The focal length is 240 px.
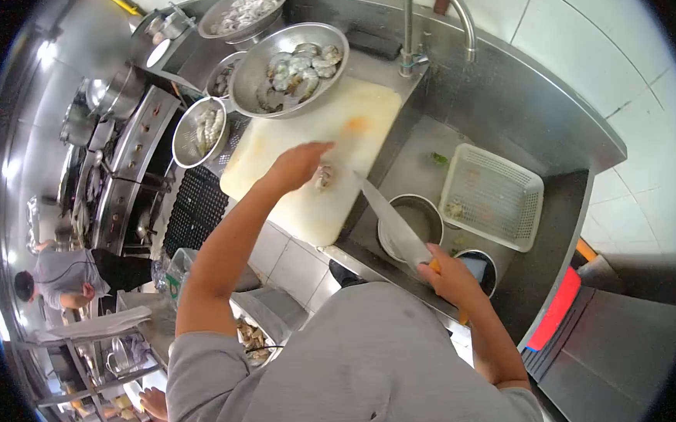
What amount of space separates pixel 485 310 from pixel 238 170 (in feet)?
2.003

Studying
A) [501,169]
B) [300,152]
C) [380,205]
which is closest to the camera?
[300,152]

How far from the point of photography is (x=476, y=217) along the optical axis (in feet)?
2.282

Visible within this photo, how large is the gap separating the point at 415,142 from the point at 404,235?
0.467 meters

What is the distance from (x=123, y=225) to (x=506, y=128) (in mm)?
2378

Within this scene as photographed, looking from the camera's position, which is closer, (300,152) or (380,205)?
(300,152)

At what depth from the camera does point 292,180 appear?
39.9 centimetres

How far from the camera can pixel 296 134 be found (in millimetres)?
513

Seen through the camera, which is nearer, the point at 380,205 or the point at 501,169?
the point at 380,205

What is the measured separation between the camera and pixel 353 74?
530mm

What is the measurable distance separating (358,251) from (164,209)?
1905 mm

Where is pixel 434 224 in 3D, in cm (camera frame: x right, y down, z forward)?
(29.6, 4.0, 68.7)

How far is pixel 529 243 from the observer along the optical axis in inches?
22.06

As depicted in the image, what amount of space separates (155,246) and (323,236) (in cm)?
203.1

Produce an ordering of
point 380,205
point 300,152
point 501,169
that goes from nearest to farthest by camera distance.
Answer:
point 300,152 < point 380,205 < point 501,169

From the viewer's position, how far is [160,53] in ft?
2.529

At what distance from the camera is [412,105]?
0.742 meters

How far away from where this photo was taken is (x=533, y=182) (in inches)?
23.17

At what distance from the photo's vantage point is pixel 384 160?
2.681 ft

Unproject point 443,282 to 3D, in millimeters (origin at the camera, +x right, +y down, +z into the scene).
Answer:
(178, 121, 362)

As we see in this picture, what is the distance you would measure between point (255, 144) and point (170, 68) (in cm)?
82.8

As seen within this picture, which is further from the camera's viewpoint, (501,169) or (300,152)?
(501,169)

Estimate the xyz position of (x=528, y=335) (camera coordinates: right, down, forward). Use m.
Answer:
(0.442, 0.291, 0.362)
